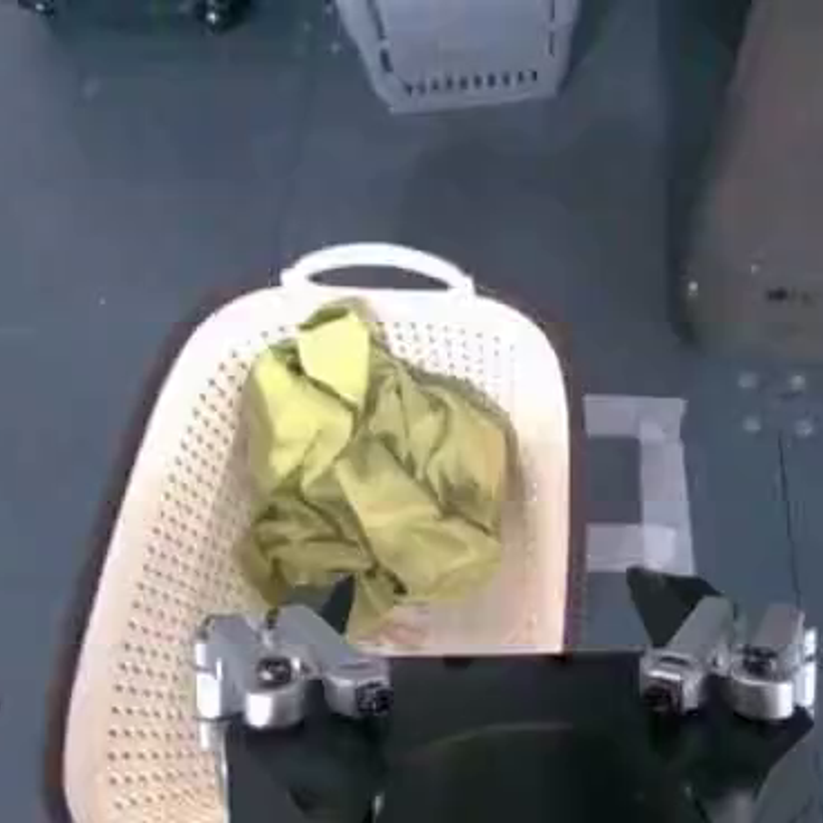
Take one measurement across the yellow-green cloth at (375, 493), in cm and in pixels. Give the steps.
Actual size: about 23.1 cm
Edges: (371, 630), (380, 335)
Apparent size = sqrt((380 - 371)^2 + (630 - 335)^2) = 295 px
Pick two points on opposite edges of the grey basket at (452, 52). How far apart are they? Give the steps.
Actual size: about 22.2 cm
Edges: (361, 55), (569, 55)
Apparent size = 569 - 361 = 208 px
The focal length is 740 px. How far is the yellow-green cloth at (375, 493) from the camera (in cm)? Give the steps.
Distance from the camera = focal length * actual size / apparent size = 740 * 23.1 / 295 = 57.9 cm
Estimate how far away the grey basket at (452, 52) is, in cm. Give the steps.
Distance from the camera = focal length * actual size / apparent size = 740 * 22.2 / 208 = 79.0 cm
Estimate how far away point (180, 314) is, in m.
0.753
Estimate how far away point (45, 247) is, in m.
0.798
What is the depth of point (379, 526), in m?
0.557
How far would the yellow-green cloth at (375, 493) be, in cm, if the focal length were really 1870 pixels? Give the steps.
Distance from the camera = focal length * actual size / apparent size = 1870 * 23.1 / 295 = 146.4 cm
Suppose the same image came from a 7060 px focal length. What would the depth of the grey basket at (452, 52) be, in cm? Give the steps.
Distance from the camera = focal length * actual size / apparent size = 7060 * 22.2 / 208 = 753.5 cm
